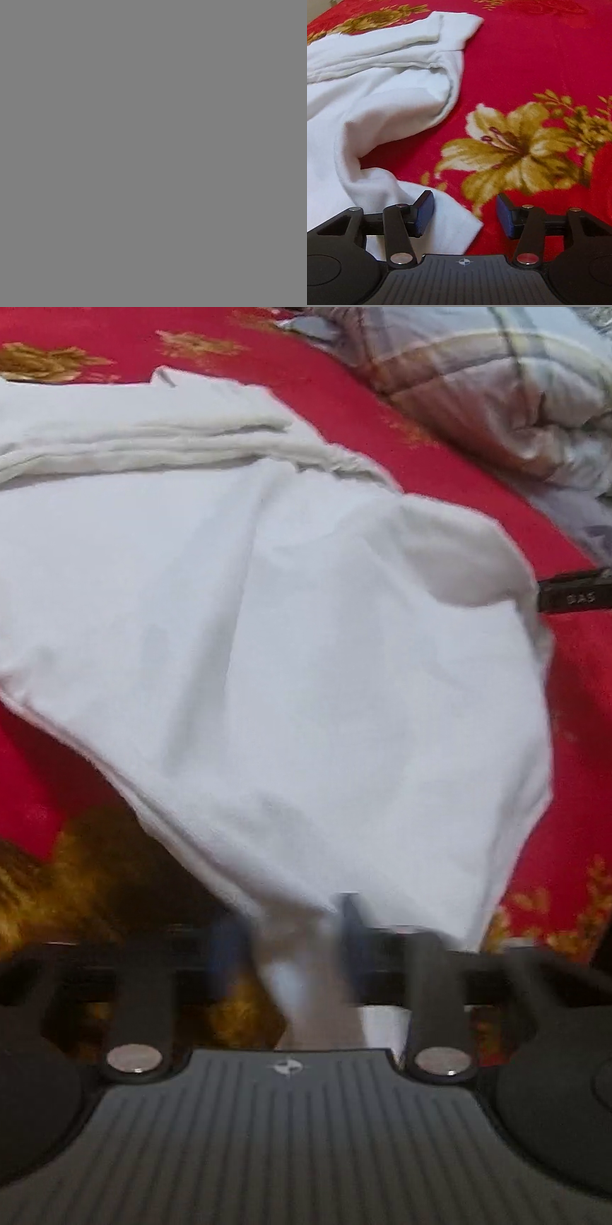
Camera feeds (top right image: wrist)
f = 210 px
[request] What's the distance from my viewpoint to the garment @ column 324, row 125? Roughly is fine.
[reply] Approximately 214mm
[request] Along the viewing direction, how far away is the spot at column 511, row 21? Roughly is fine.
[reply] Approximately 382mm
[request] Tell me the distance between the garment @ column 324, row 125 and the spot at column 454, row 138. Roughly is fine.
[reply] Approximately 154mm
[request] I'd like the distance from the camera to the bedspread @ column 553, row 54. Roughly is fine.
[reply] Approximately 300mm
